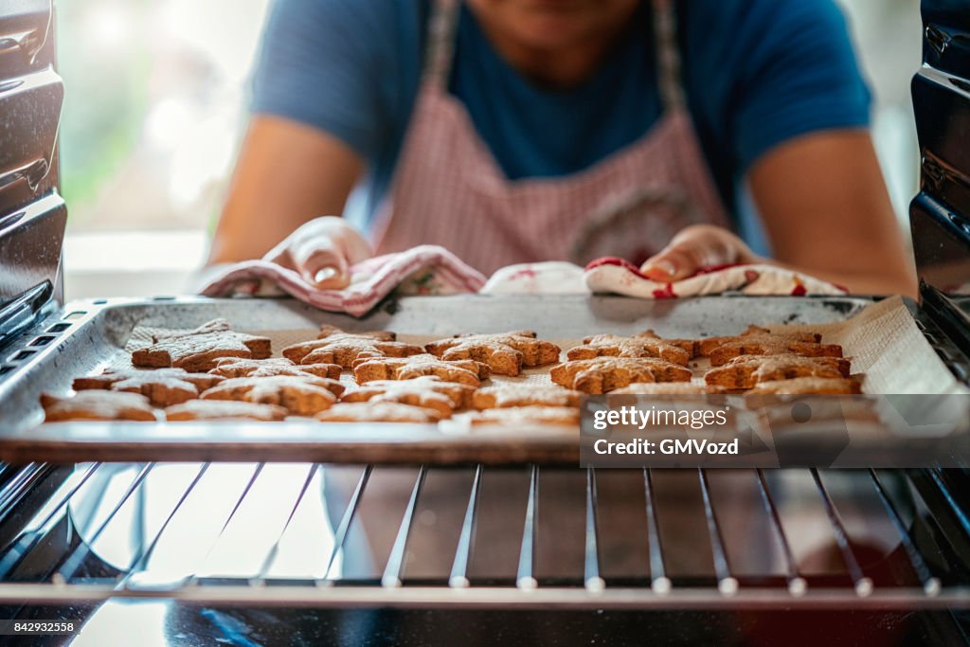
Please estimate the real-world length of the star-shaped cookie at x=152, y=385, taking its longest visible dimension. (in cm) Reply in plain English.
7.0 cm end to end.
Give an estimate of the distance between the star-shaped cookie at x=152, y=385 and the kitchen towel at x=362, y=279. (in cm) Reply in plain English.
That's roughly 16.4 cm.
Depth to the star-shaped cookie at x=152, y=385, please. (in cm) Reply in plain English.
It's 65.4 cm away.
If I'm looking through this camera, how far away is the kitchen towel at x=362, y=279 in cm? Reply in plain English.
I'd say 78.2 cm.
